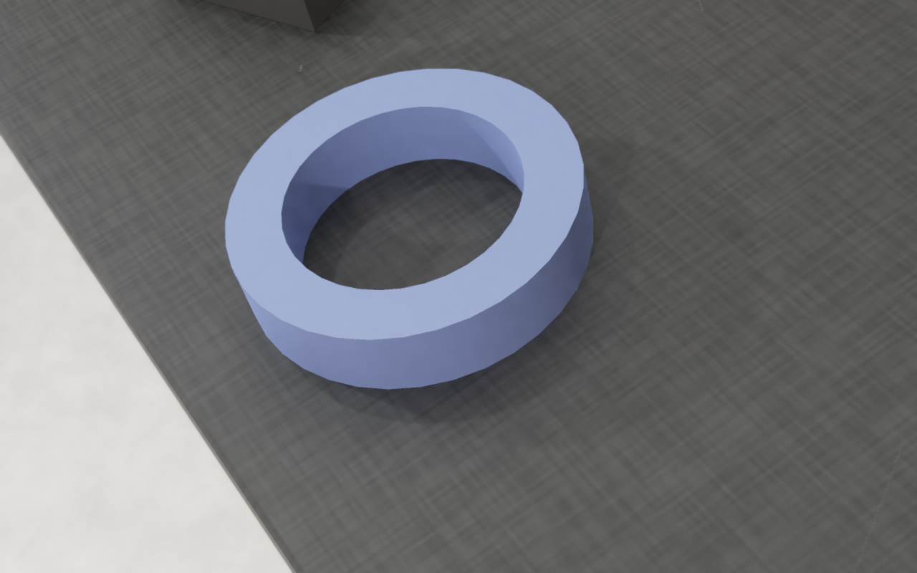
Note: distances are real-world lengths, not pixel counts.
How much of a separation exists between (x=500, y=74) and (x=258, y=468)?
0.170 metres

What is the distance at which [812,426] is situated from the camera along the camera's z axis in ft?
1.259

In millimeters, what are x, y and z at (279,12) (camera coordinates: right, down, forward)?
(-67, -103, 535)

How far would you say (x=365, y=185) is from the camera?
476 millimetres

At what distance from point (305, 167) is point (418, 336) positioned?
0.084m

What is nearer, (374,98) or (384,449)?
(384,449)

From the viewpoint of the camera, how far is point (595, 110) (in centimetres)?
47.7

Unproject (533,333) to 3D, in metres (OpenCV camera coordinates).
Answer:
(0.022, 0.014, 0.419)

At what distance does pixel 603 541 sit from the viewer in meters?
0.374

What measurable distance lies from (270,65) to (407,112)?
8.7cm

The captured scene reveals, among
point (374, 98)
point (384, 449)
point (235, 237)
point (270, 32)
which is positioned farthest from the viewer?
point (270, 32)

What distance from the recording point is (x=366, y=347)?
0.404 meters

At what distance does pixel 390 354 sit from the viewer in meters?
0.406

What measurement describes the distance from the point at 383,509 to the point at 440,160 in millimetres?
134

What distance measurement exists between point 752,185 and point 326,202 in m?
0.138

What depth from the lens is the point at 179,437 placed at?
4.989 feet

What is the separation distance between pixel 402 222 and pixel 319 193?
0.029 meters

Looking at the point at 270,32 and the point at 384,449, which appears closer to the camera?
the point at 384,449

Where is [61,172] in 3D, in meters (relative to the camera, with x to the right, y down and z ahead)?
(-0.142, -0.041, 0.510)

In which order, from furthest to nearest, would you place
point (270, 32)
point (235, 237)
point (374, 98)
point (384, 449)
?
point (270, 32), point (374, 98), point (235, 237), point (384, 449)

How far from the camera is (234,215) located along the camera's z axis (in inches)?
17.47

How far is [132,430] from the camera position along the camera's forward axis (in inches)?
60.60

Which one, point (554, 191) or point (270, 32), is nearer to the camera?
point (554, 191)
